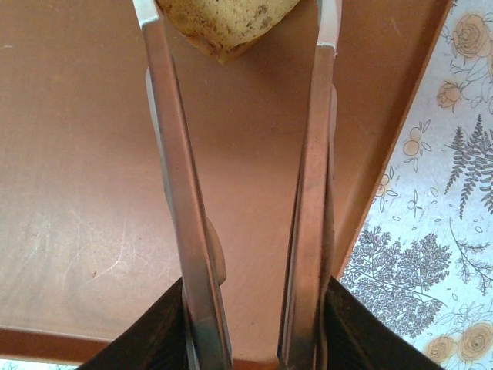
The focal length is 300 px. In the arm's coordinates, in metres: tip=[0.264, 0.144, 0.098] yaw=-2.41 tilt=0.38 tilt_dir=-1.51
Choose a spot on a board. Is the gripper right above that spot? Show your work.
Board: pixel (77, 193)
Spot straight below the gripper: (253, 288)
Error right in the image ≈ -0.073 m
Error up in the image ≈ 0.020 m
Image right, in the arm's axes = (cos(yaw), sin(yaw)) = (cos(-2.41), sin(-2.41)) = (-0.744, -0.668)
Image up, in the arm's axes = (-sin(yaw), cos(yaw)) = (0.668, -0.744)
Move = error right × image right + error up × image up = -0.073 × (-0.744, -0.668) + 0.020 × (0.668, -0.744) = (0.068, 0.034) m
Target = tip + move = (0.264, 0.144) + (0.068, 0.034) = (0.332, 0.178) m
Distance to move = √(0.068² + 0.034²) = 0.076 m
Lined up (within 0.02 m)? 0.076 ≥ 0.02, so no
